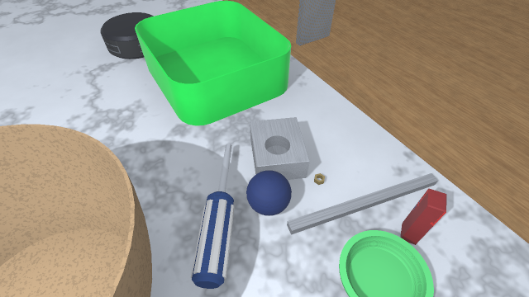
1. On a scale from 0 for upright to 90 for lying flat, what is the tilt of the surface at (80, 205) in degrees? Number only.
17
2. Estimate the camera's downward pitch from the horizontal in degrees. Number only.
49
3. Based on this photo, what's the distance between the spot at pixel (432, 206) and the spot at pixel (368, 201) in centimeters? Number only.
6.5
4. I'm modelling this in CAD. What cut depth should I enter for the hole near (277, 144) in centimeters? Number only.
1.5
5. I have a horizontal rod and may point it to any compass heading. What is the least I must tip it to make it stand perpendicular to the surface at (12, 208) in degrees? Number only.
14
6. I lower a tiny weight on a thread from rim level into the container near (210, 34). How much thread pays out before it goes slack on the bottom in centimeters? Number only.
5.7
